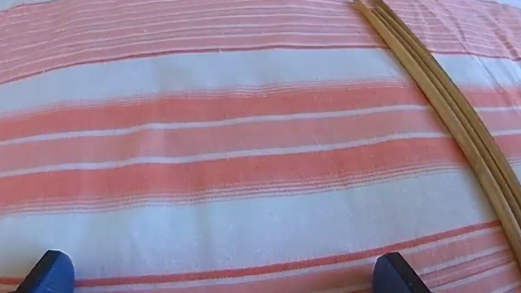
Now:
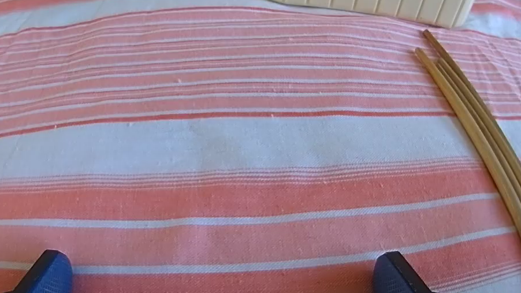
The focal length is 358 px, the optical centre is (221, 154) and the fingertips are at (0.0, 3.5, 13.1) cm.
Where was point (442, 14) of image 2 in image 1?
out of view
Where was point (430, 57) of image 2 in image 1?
[367, 6]
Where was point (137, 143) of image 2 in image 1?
[110, 75]
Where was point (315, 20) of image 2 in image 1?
out of view
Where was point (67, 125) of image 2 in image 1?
[53, 69]
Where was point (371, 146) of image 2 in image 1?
[305, 68]
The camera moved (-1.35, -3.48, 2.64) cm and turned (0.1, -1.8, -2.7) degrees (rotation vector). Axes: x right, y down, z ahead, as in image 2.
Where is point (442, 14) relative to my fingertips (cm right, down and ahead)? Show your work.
In image 1: out of view, so can't triangulate
Estimated depth ≈ 18.7 cm
Right of the camera ≈ 14.4 cm
Down from the camera ≈ -9.1 cm
From the fingertips = (right, down, depth) - fingertips = (14.4, -9.1, 18.7) - (0.0, 3.5, 13.1) = (14.4, -12.6, 5.6) cm
Between the fingers? no
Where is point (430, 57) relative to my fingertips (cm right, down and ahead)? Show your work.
In image 1: (367, 6)
Lens distortion: too large to triangulate
Estimated depth ≈ 17.3 cm
Right of the camera ≈ 11.9 cm
Down from the camera ≈ -5.5 cm
From the fingertips = (right, down, depth) - fingertips = (11.9, -5.5, 17.3) - (0.0, 3.5, 13.1) = (11.9, -9.0, 4.2) cm
Between the fingers? no
